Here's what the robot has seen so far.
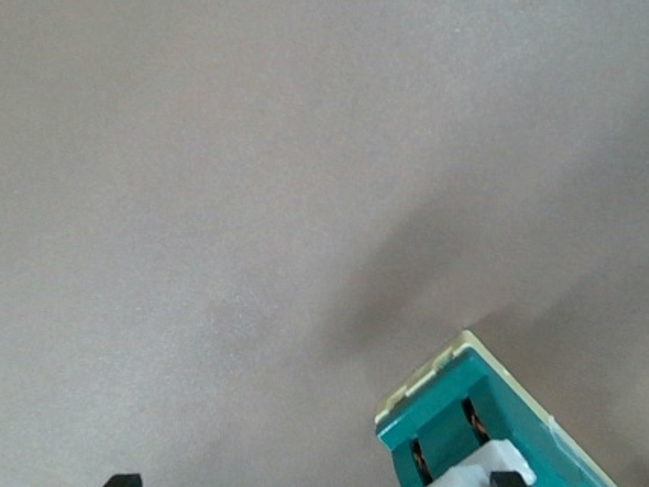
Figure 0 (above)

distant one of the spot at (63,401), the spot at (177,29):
the spot at (63,401)
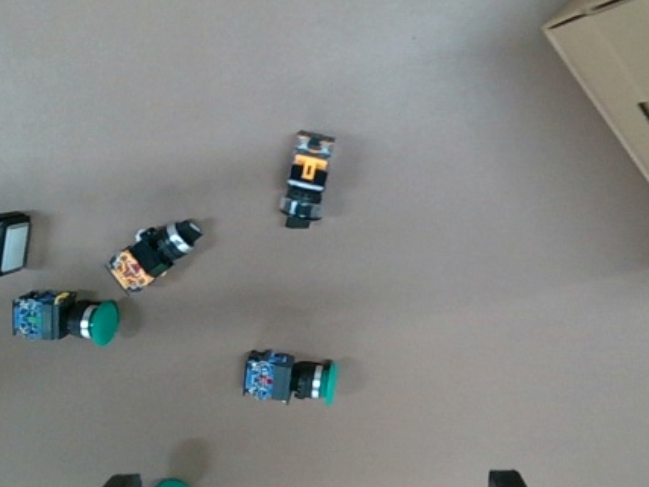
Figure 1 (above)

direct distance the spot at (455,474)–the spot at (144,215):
37.0 centimeters
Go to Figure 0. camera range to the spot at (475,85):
19.3 centimeters
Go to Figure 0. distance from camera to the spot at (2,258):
24.0 centimeters
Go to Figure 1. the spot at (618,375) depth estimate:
51.3 centimeters
